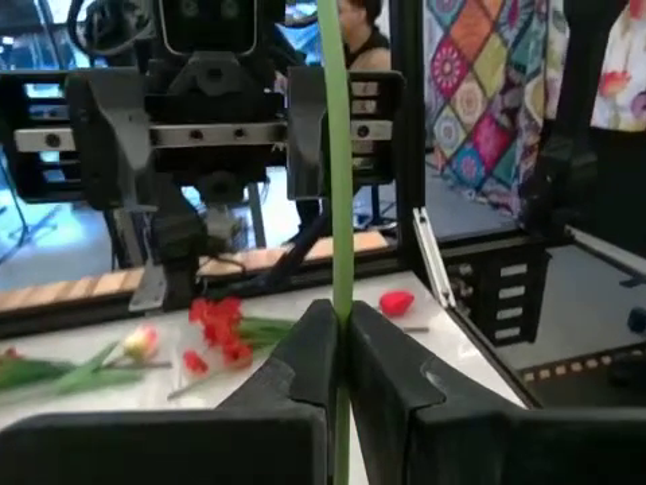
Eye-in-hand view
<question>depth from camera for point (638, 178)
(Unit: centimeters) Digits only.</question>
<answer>216.3</answer>
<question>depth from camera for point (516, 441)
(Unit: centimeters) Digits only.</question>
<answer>3.6</answer>
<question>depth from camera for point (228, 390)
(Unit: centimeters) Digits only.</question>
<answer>49.0</answer>
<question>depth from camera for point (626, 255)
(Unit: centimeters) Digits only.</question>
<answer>233.7</answer>
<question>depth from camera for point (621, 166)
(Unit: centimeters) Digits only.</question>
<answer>222.6</answer>
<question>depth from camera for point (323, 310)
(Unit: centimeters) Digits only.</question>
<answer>9.9</answer>
